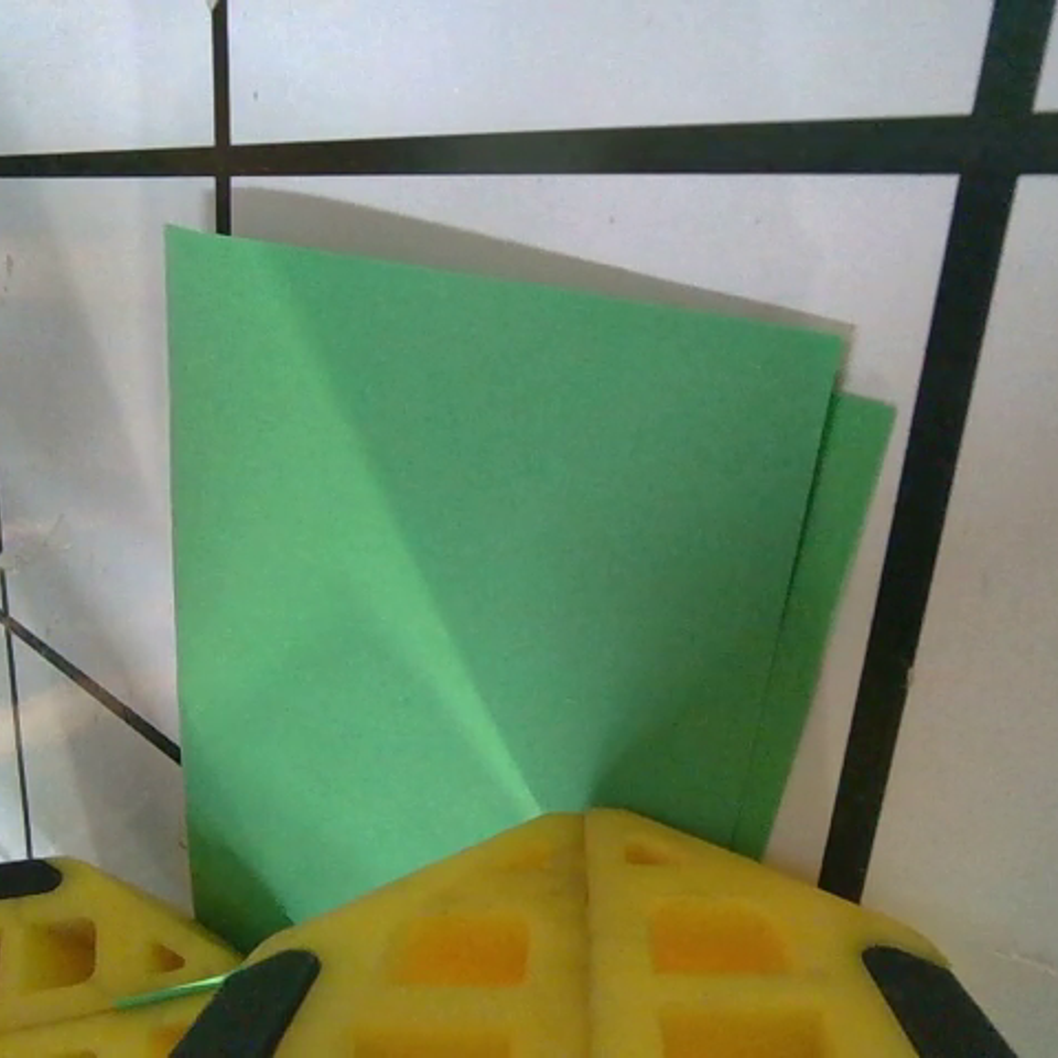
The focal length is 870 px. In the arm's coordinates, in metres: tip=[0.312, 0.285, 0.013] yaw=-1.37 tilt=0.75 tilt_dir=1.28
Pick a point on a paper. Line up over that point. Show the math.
Paper: at (490, 516)
Spot straight below the gripper: (598, 851)
Gap right in the picture: about -0.012 m
Gap up in the picture: about 0.036 m
Picture right, in the arm's axes = (cos(yaw), sin(yaw)) = (cos(-1.37), sin(-1.37)) = (0.199, -0.980)
Picture up, in the arm's axes = (-sin(yaw), cos(yaw)) = (0.980, 0.199)
Move = gap right * picture right + gap up * picture up = -0.012 * (0.199, -0.980) + 0.036 * (0.980, 0.199) = (0.033, 0.019) m
Target = tip + move = (0.312, 0.285) + (0.033, 0.019) = (0.345, 0.304) m
Length of the move = sqrt(0.033^2 + 0.019^2) = 0.038 m
Lined up before the move (within 0.02 m)? 0.038 >= 0.02, so no
